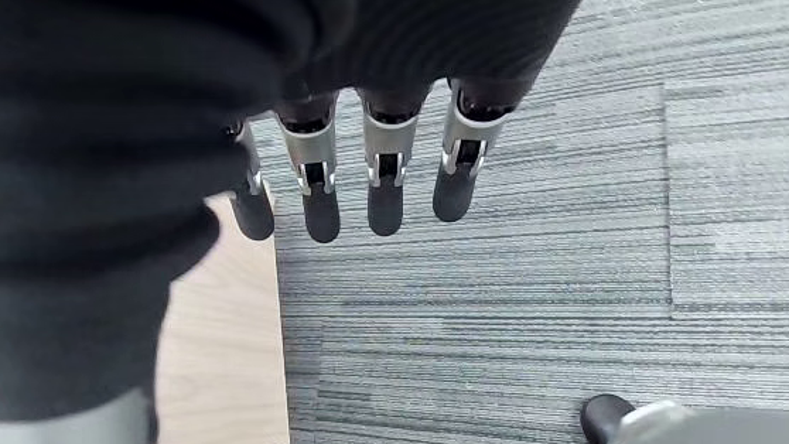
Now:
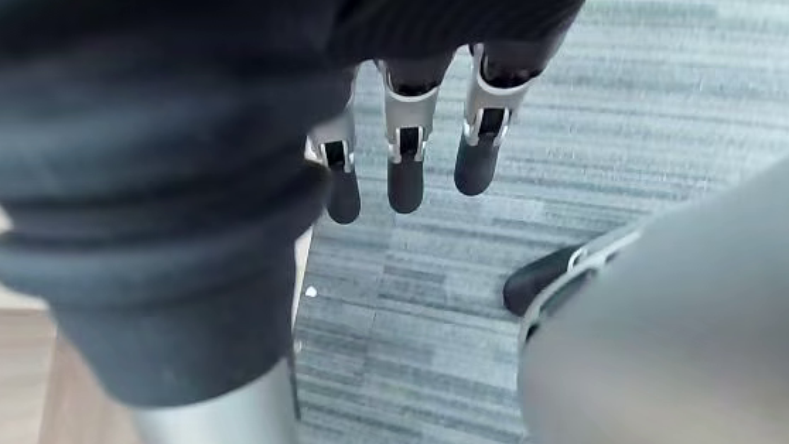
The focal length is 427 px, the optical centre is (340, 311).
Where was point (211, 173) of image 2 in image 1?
on the gripper
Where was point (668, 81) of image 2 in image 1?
[525, 202]
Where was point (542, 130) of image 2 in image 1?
[430, 258]
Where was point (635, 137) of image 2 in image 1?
[508, 253]
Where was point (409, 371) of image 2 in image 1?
out of view
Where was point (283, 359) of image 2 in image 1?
on the gripper
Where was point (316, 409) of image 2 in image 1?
out of view
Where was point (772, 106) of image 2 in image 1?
[623, 208]
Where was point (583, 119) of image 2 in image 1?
[461, 244]
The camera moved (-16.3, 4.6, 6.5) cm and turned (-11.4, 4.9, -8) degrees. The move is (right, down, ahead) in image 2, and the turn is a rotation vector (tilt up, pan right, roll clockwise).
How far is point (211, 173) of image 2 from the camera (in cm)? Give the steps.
In image 1: it moves with the camera, so can't triangulate
Depth by eye ≈ 4.4 cm
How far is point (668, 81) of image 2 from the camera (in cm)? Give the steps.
In image 1: (525, 202)
Lens distortion: small
Without the rotation = (525, 202) rotated by (11.4, -4.9, 8) degrees = (513, 138)
Parallax in x = 513 − 668 = -155 px
Pixels from centre = 513 − 340 = 173 px
Depth = (focal length × move right − pixels from centre × move ahead) ÷ parallax = (427 × (-16.3) − 173 × 6.5) ÷ (-155) = (-6960.1 − 1124.5) ÷ (-155) = -8084.6 ÷ (-155) = 52.2 cm
